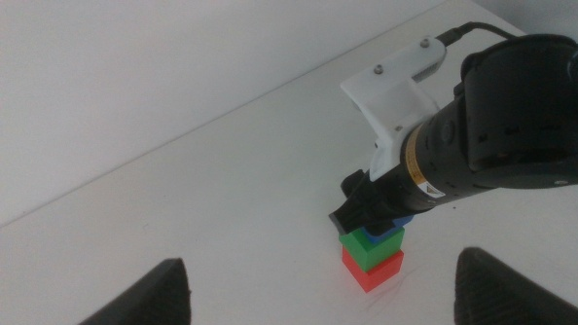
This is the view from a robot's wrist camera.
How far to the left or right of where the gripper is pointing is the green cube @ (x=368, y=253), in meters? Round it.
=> Looks like 0.05 meters right.
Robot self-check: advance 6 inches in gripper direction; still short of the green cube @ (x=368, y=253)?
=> yes
